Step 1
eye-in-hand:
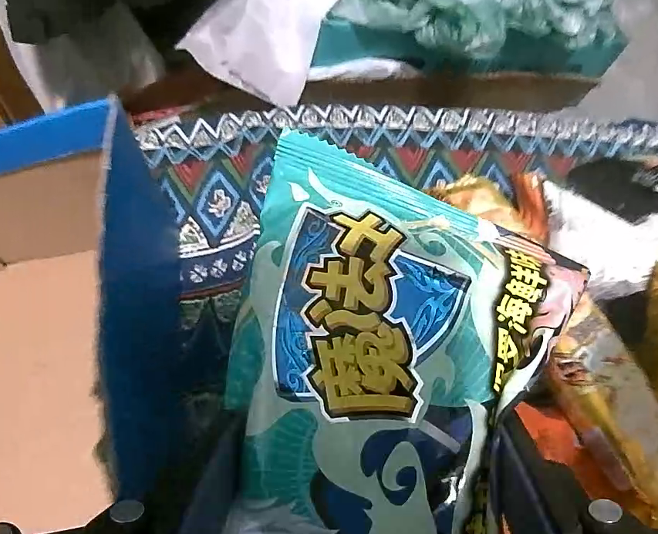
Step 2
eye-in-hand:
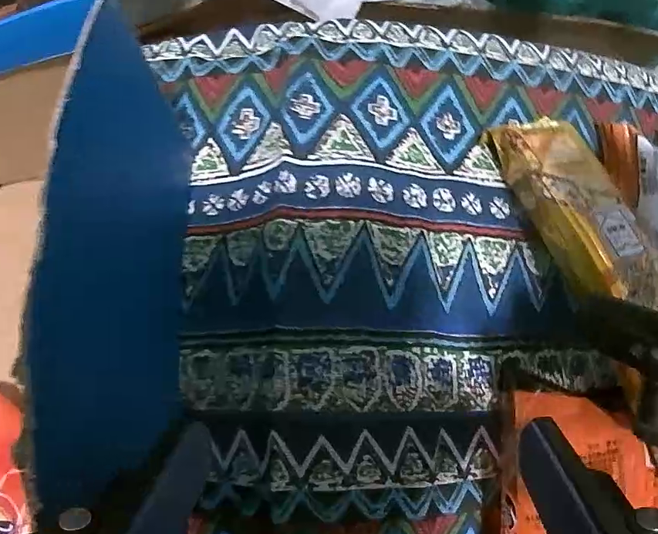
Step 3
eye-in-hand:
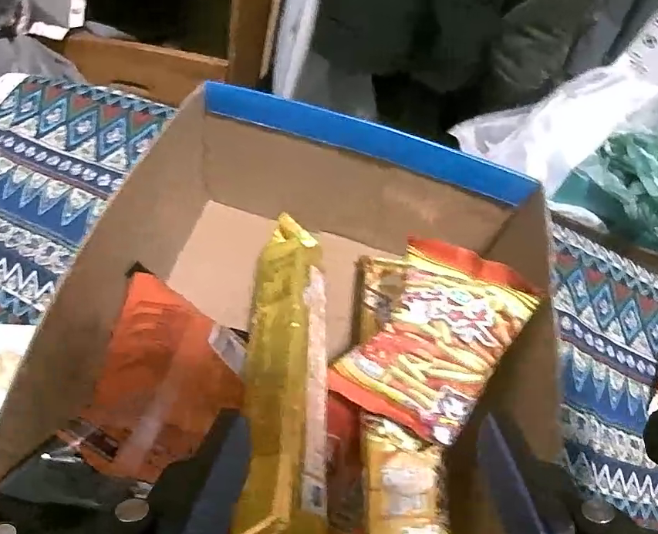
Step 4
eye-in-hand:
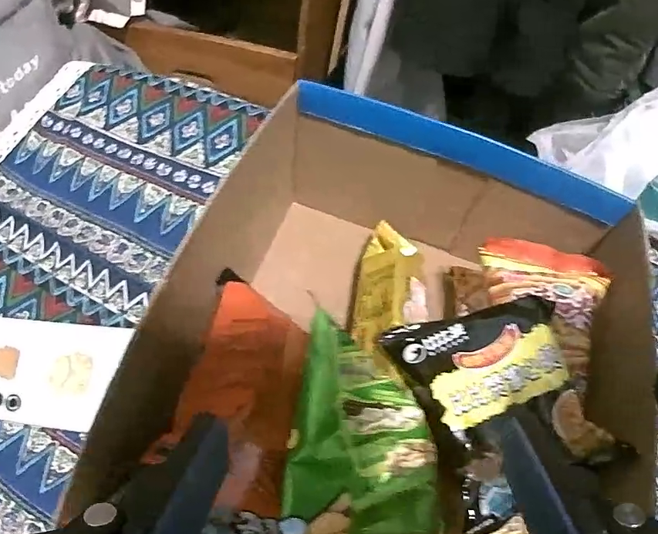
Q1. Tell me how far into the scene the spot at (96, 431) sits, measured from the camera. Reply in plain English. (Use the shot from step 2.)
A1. From the lens, the spot at (96, 431) is about 108 mm away.

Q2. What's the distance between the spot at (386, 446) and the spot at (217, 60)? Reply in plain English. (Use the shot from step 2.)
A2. From the spot at (386, 446) to the spot at (217, 60) it is 207 mm.

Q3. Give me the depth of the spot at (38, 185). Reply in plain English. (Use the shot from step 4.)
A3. The camera sees the spot at (38, 185) at a depth of 347 mm.

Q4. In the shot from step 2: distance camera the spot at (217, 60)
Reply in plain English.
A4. Relative to the camera, the spot at (217, 60) sits at a depth of 232 mm.

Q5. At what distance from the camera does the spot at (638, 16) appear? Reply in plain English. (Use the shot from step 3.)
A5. The camera sees the spot at (638, 16) at a depth of 406 mm.

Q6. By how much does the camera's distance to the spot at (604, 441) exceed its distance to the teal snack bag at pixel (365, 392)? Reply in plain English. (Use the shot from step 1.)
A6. The difference in camera distance, the spot at (604, 441) minus the teal snack bag at pixel (365, 392), is 64 mm.

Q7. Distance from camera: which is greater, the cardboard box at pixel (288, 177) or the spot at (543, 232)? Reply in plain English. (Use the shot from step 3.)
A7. Checking the cardboard box at pixel (288, 177) against the spot at (543, 232), the farther from the camera turns out to be the cardboard box at pixel (288, 177).

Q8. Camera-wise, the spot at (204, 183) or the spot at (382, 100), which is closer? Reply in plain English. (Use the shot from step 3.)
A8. Weighing the spot at (204, 183) against the spot at (382, 100) for camera distance, the nearer is the spot at (204, 183).

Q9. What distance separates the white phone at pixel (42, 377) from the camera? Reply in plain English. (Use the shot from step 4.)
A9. The white phone at pixel (42, 377) lies at roughly 270 mm from the camera.

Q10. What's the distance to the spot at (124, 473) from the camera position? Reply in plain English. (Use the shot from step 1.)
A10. The distance between the lens and the spot at (124, 473) is 121 mm.

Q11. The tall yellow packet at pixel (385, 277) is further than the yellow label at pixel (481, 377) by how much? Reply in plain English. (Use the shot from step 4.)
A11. The difference in camera distance, the tall yellow packet at pixel (385, 277) minus the yellow label at pixel (481, 377), is 78 mm.

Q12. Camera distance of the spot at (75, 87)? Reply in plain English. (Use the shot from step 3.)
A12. The distance between the lens and the spot at (75, 87) is 391 mm.

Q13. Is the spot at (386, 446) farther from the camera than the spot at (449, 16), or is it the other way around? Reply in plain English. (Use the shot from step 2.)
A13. Between the spot at (449, 16) and the spot at (386, 446), the one that lies farther from the camera is the spot at (449, 16).

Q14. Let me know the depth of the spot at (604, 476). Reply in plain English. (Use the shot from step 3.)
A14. The spot at (604, 476) lies at roughly 283 mm from the camera.

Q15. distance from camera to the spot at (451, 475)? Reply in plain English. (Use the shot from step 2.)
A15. Measured from the camera, the spot at (451, 475) is 175 mm away.

